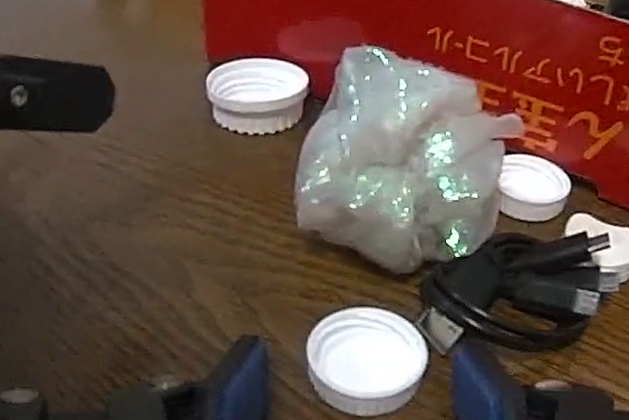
Query: the glittery crumpled bag broader than 10cm
Options: Yes | No
Result: No
Query: Of the red cardboard box and the glittery crumpled bag, which lies nearer to the camera?
Options: the red cardboard box | the glittery crumpled bag
Result: the glittery crumpled bag
Query: How far from the red cardboard box at column 543, row 90 is the glittery crumpled bag at column 396, row 164?
Options: 20.2cm | 8.0cm | 12.7cm
Result: 8.0cm
